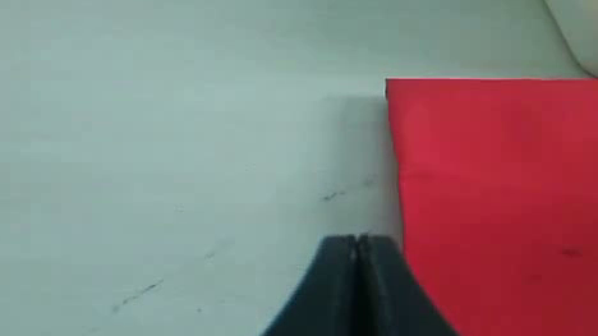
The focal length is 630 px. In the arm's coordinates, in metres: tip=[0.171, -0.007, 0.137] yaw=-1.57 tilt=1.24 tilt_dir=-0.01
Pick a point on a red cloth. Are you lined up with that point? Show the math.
Red cloth: at (578, 243)
Going straight down, the gripper lands: below the picture
Error right in the picture ≈ 0.123 m
Error up in the picture ≈ 0.147 m
Picture right, in the arm's axes = (cos(yaw), sin(yaw)) = (cos(-1.57), sin(-1.57)) = (0.001, -1.000)
Picture up, in the arm's axes = (-sin(yaw), cos(yaw)) = (1.000, 0.001)
Move = error right × picture right + error up × picture up = 0.123 × (0.001, -1.000) + 0.147 × (1.000, 0.001) = (0.147, -0.123) m
New position = tip + move = (0.171, -0.007) + (0.147, -0.123) = (0.318, -0.130) m
Distance to move = √(0.147² + (-0.123)²) = 0.192 m
Lined up (within 0.02 m)? 0.192 ≥ 0.02, so no
